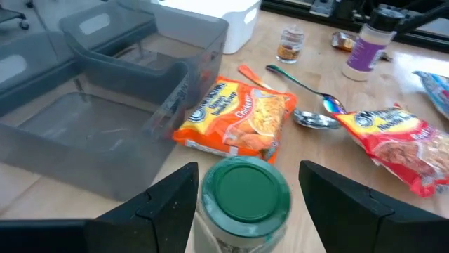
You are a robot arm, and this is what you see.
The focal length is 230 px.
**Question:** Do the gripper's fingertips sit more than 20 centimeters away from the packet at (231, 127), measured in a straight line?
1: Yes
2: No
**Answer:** 2

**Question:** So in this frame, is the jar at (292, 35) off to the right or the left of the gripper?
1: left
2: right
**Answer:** 2

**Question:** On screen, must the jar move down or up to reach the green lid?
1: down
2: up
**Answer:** 1

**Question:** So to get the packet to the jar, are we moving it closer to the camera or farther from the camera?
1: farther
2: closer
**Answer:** 1

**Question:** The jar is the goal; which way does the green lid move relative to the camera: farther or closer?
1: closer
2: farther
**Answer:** 2

